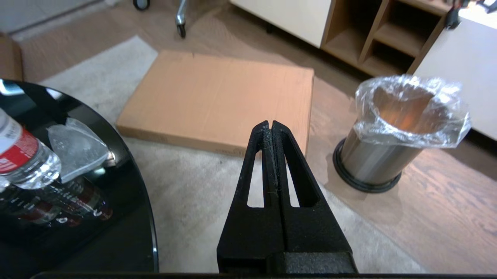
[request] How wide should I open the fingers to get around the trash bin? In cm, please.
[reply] 24.3 cm
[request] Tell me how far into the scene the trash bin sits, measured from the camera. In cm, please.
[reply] 73.0 cm
